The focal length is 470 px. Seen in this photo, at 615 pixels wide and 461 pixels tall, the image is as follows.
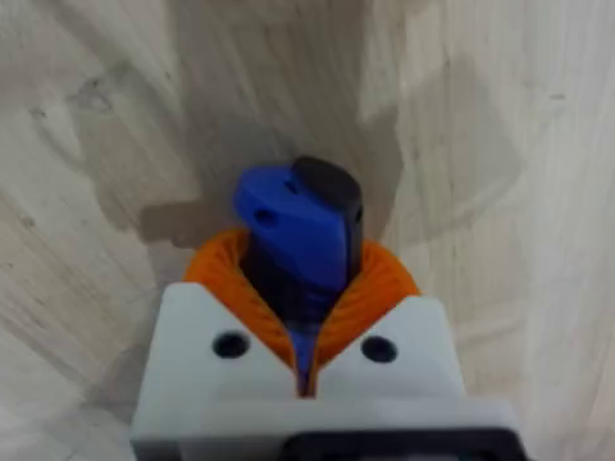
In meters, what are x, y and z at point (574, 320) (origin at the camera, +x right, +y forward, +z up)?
(0.158, 0.285, -0.054)

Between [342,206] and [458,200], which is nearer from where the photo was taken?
[342,206]

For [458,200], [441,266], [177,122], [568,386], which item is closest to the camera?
[177,122]

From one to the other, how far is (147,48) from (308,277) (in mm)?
90

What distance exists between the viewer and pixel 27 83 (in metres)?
0.131

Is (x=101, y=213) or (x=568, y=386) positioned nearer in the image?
(x=101, y=213)

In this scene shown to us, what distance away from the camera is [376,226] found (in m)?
0.198

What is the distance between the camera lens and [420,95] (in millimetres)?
161

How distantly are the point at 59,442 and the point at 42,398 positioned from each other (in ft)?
0.149

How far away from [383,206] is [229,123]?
0.073 meters

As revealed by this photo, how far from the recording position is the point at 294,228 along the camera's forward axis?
16.0 centimetres

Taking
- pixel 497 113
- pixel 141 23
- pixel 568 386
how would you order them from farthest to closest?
pixel 568 386, pixel 497 113, pixel 141 23

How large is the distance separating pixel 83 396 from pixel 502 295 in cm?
22.2

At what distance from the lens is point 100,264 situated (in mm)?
180

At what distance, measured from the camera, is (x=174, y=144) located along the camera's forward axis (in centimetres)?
15.3

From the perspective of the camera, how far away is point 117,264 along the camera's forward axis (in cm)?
18.2

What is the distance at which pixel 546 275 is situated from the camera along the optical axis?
24.8 centimetres

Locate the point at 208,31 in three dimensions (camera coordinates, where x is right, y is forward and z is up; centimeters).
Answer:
(-2.8, 13.2, 5.7)

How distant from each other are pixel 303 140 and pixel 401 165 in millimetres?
42

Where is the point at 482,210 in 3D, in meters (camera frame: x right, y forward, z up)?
(0.075, 0.206, 0.009)

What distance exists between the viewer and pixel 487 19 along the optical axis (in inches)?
5.85

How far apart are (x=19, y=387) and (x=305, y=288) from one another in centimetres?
15.5

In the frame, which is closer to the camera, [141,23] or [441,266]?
[141,23]
